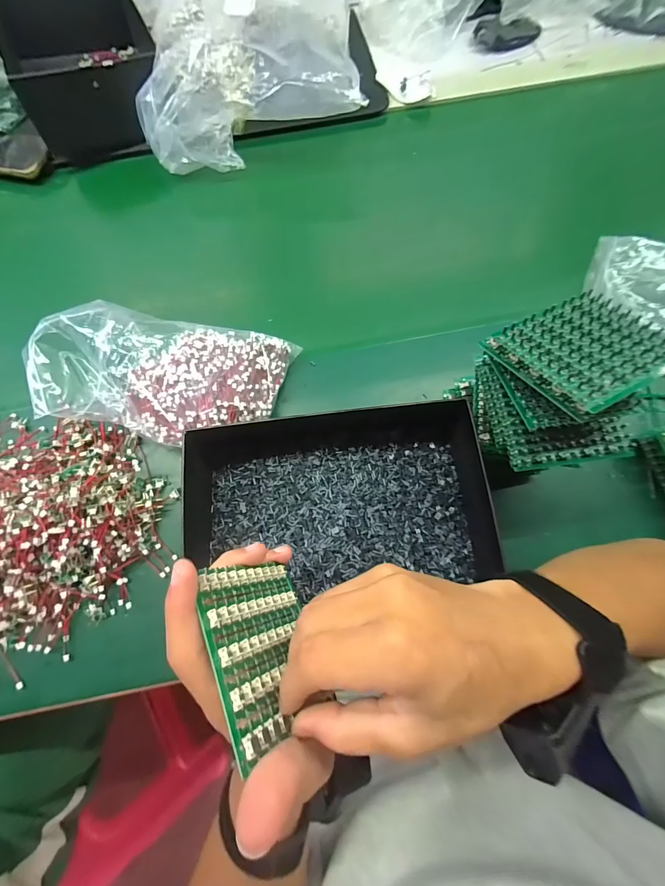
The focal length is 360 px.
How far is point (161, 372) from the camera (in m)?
0.33
